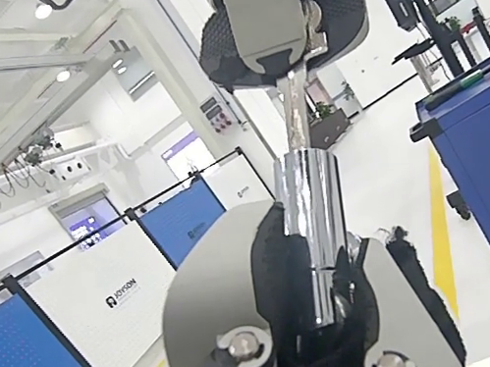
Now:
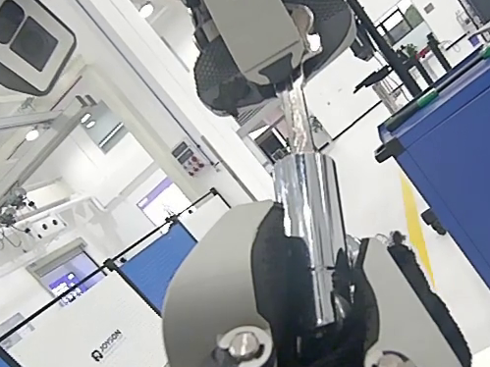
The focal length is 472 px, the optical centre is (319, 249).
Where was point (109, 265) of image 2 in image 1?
[129, 214]
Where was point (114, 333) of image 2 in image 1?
[129, 281]
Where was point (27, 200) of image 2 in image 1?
[53, 141]
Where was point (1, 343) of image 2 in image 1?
[20, 281]
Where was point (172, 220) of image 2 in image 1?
[194, 175]
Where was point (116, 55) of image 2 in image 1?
[153, 1]
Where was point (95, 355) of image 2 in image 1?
[110, 301]
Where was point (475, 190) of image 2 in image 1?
out of view
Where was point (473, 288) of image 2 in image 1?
out of view
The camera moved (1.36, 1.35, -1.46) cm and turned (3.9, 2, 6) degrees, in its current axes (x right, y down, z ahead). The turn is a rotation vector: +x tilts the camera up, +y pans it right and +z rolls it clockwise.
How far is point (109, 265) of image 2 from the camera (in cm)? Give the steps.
In image 1: (129, 214)
Lens distortion: small
Corrected for the turn = (129, 214) rotated by (-3.9, -2, -6) degrees = (109, 267)
Shift in y = 267 - 265 = 2 px, too small to triangulate
Estimated depth: about 429.5 cm
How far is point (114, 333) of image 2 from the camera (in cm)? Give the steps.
In image 1: (129, 281)
Lens distortion: small
Corrected for the turn = (129, 281) rotated by (-3.9, -2, -6) degrees = (114, 335)
Shift in y = 335 - 333 = 2 px, too small to triangulate
Estimated depth: about 385.6 cm
